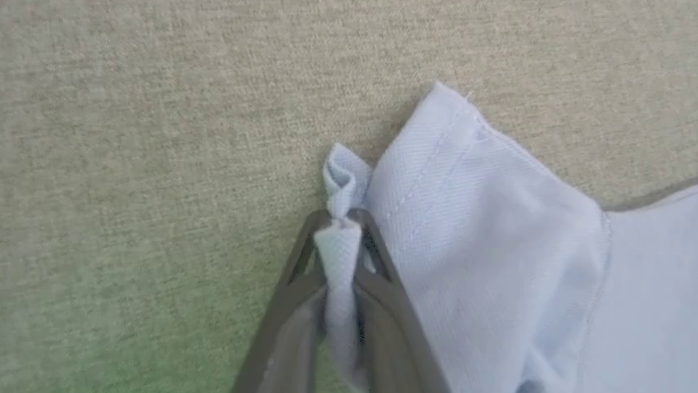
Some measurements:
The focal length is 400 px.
Q1. What depth does the camera see the spot at pixel (472, 2) at in centimetres? Digits only.
A1. 12.7

Q2. Which is more close to camera, the spot at pixel (611, 51) or the spot at pixel (208, 309)?
A2. spot at pixel (208, 309)

Q3. Can you tell me whether the spot at pixel (310, 59) or the spot at pixel (62, 294) is closer to the camera?
A3. spot at pixel (62, 294)

Q4. how far is the spot at pixel (310, 59) from the spot at pixel (472, 2) in real life
Measure in centimetres. Digits only.
A4. 5.8

Q5. Could you estimate how far the spot at pixel (373, 114) is from the camera in centimetres? Digits only.
A5. 11.1

Q6. distance from the spot at pixel (373, 114) to the spot at pixel (62, 294) in centimetres? Digits only.
A6. 8.7

Q7. Is the camera more than 20 cm away from the spot at pixel (248, 211)?
A7. No.

